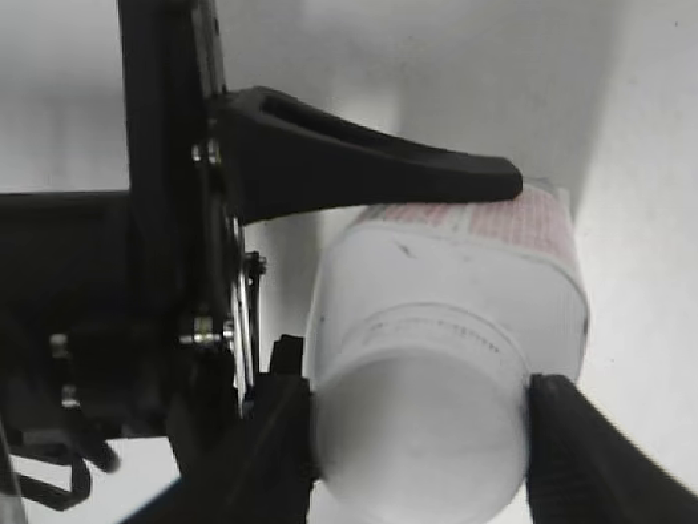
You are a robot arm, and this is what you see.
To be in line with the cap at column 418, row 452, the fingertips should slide 0.1 centimetres left.
